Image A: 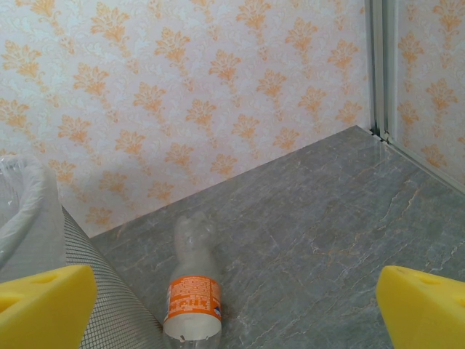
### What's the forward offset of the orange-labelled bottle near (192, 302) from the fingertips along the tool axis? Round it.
approximately 7 in

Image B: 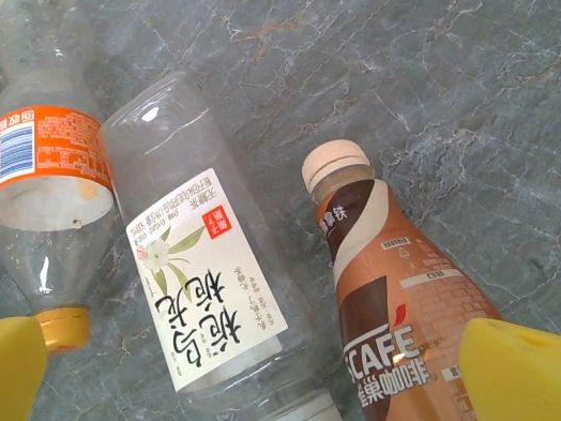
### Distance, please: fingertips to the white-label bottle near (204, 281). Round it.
approximately 3 in

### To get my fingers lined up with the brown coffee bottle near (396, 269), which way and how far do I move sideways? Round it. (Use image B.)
2 in right

